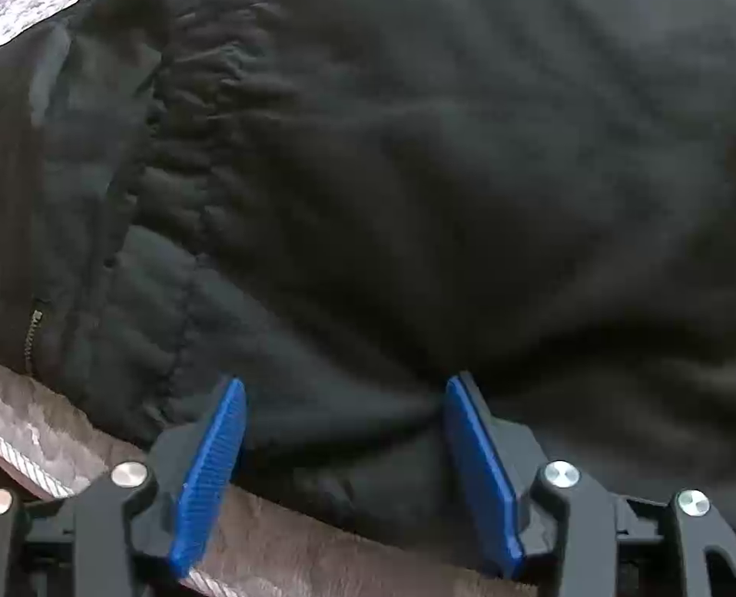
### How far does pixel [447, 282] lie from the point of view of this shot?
133 millimetres.

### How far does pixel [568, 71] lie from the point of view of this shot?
130 millimetres.

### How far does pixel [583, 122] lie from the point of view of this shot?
127 millimetres.

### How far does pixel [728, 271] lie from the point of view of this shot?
111 millimetres.

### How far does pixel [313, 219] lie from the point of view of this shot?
143 millimetres.

